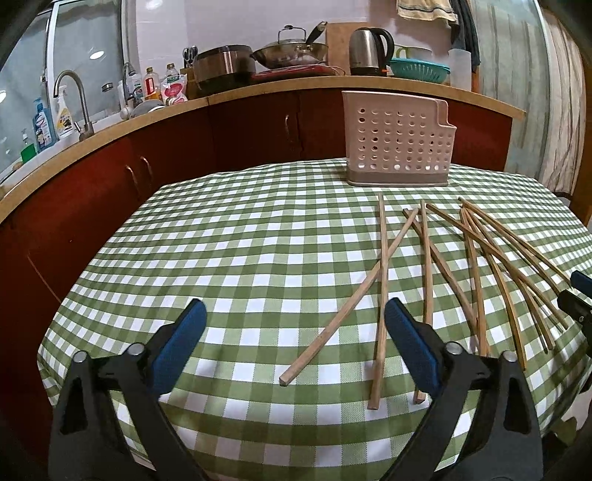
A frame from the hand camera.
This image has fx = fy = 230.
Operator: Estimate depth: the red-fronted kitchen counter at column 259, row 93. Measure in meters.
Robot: 0.646
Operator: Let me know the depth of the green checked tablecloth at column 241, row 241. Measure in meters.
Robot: 0.256
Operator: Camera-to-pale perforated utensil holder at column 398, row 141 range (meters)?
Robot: 0.291
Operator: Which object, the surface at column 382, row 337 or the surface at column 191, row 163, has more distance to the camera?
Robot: surface at column 191, row 163
